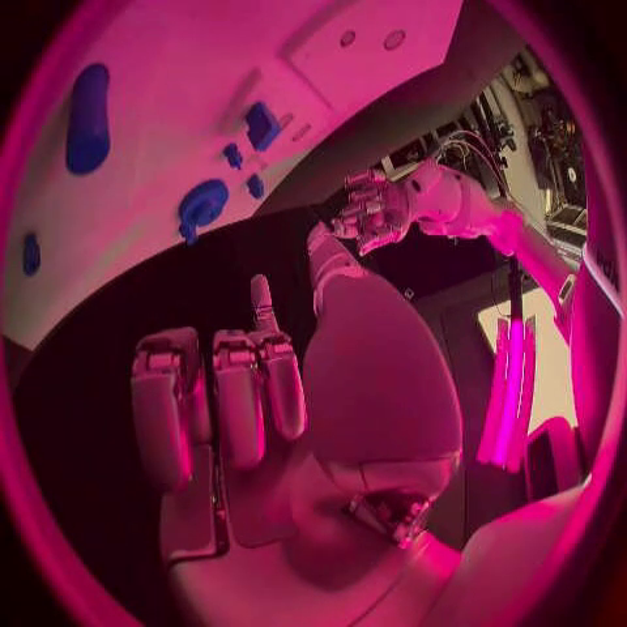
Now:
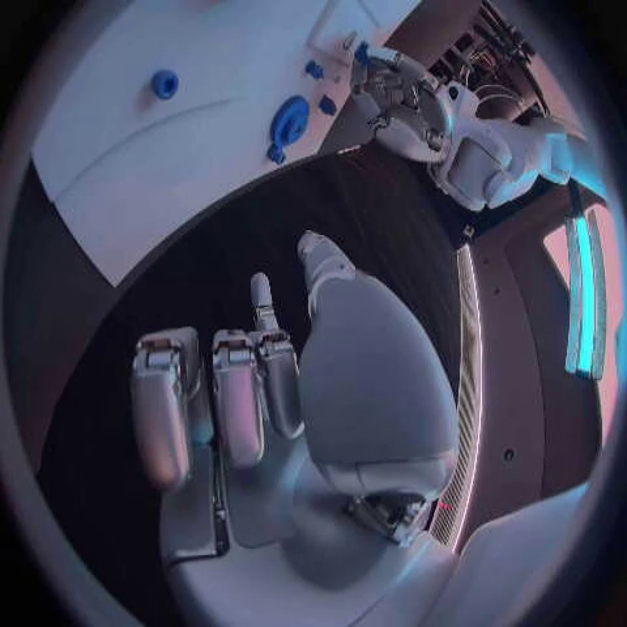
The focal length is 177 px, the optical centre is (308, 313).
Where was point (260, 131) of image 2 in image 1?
[166, 214]
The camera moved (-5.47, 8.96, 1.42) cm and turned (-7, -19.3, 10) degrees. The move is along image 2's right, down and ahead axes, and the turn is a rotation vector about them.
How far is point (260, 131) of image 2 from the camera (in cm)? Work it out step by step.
Same point in image 1: (166, 214)
Lens distortion: too large to triangulate
Estimated depth: about 15.8 cm
